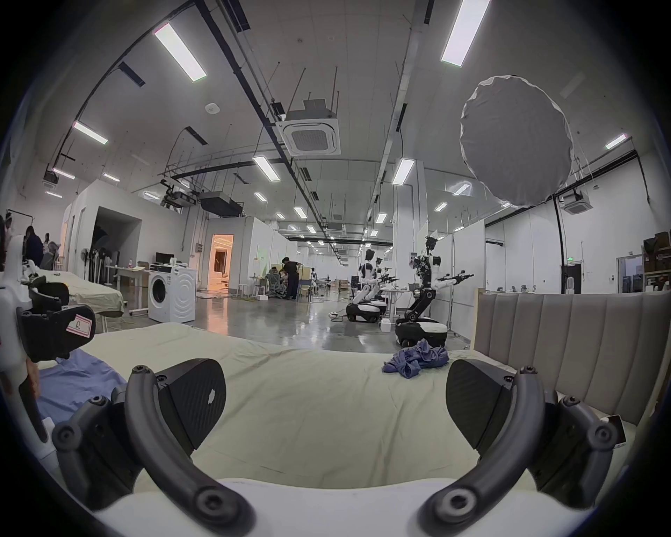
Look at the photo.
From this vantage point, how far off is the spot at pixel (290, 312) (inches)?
Maybe 191.0 in.
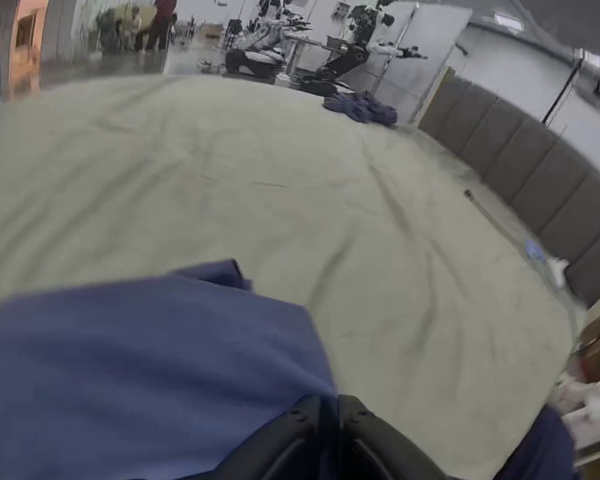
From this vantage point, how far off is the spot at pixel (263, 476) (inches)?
Maybe 2.1 in.
